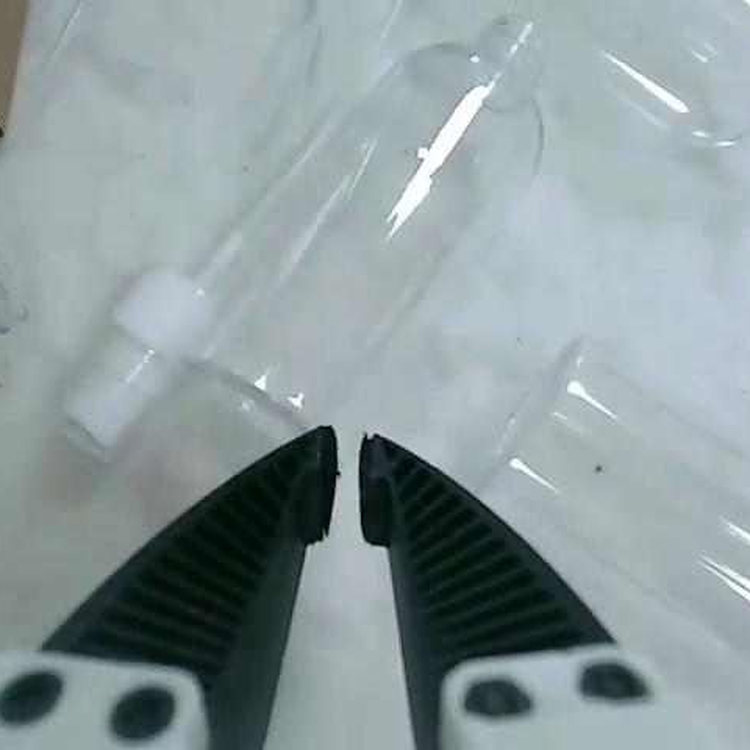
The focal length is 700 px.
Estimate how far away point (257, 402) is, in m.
0.168
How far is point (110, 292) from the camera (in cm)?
17.3
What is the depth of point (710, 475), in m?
0.170
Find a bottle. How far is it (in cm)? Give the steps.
Location: (292, 305)
Edges: (270, 189), (390, 331)
Size in pixels = sqrt((390 - 270)^2 + (331 - 189)^2) = 186 px
Actual size: about 5.0 cm
Distance = focal length * actual size / size in pixels = 700 * 5.0 / 186 = 18.8 cm
